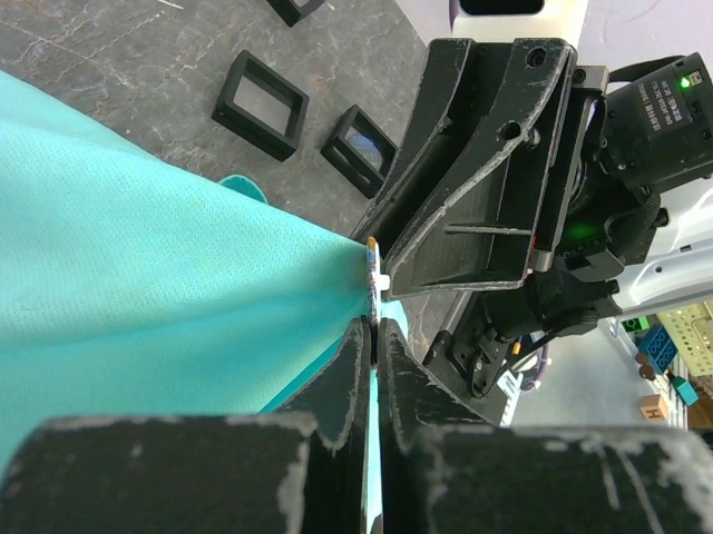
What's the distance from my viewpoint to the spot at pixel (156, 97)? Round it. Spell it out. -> Thirty-six centimetres.
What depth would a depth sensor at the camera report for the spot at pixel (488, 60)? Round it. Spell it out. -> Twenty-one centimetres.
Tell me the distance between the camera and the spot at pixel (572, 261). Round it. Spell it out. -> Thirty-two centimetres.
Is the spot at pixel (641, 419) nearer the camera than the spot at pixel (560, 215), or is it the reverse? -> The spot at pixel (560, 215).
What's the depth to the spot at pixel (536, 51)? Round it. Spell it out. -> Nineteen centimetres.
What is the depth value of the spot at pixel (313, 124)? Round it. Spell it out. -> Forty-six centimetres.
